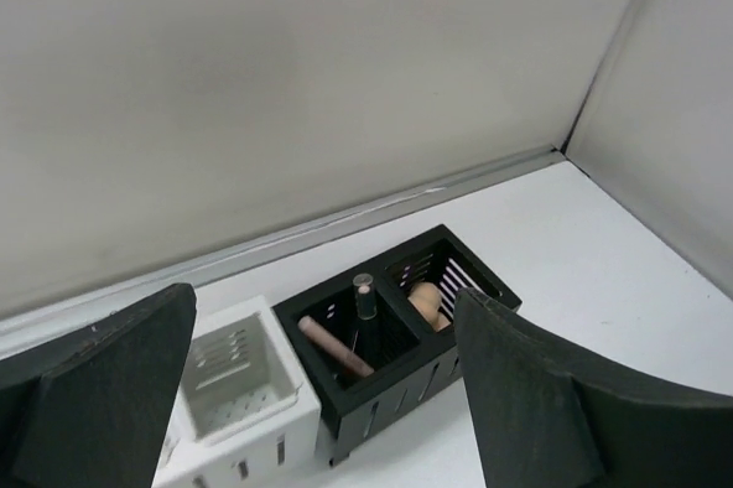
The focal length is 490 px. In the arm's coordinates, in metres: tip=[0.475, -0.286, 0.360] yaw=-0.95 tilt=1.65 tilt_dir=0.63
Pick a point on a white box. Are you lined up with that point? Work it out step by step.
White box: pixel (274, 409)
Going straight down, the gripper lands: below the picture
Error right in the picture ~ -0.024 m
Error up in the picture ~ 0.056 m
Picture right, in the arm's axes = (cos(yaw), sin(yaw)) = (cos(-0.95), sin(-0.95)) = (0.582, -0.813)
Picture up, in the arm's axes = (-sin(yaw), cos(yaw)) = (0.813, 0.582)
Move = error right * picture right + error up * picture up = -0.024 * (0.582, -0.813) + 0.056 * (0.813, 0.582) = (0.032, 0.052) m
Goal = tip + move = (0.475, -0.286) + (0.032, 0.052) = (0.507, -0.234) m
Length of the move = sqrt(0.032**2 + 0.052**2) = 0.061 m
Lined up (within 0.02 m)? 0.061 >= 0.02, so no
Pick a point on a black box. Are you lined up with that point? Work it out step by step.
Black box: pixel (416, 362)
Going straight down, the gripper lands: below the picture
Error right in the picture ~ 0.080 m
Error up in the picture ~ 0.099 m
Picture right, in the arm's axes = (cos(yaw), sin(yaw)) = (cos(-0.95), sin(-0.95)) = (0.582, -0.813)
Picture up, in the arm's axes = (-sin(yaw), cos(yaw)) = (0.813, 0.582)
Move = error right * picture right + error up * picture up = 0.080 * (0.582, -0.813) + 0.099 * (0.813, 0.582) = (0.127, -0.007) m
Goal = tip + move = (0.475, -0.286) + (0.127, -0.007) = (0.602, -0.293) m
Length of the move = sqrt(0.127**2 + (-0.007)**2) = 0.127 m
Lined up (within 0.02 m)? 0.127 >= 0.02, so no
